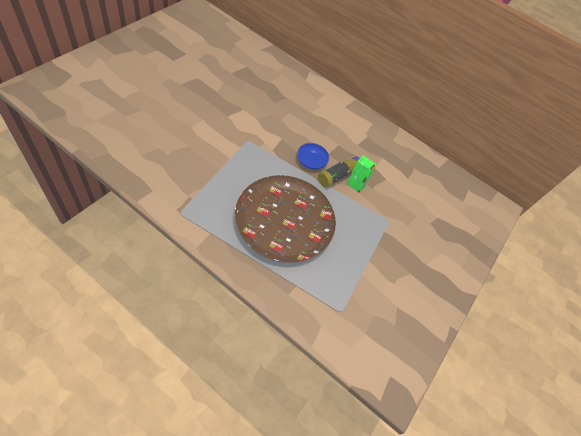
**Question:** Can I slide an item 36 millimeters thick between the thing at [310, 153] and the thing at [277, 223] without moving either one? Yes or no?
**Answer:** Yes

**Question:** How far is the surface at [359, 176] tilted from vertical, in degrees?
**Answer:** 0

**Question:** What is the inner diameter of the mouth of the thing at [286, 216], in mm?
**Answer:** 246

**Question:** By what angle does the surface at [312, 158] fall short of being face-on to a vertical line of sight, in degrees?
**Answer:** 0

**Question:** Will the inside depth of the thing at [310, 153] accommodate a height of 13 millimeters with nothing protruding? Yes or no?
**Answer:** Yes

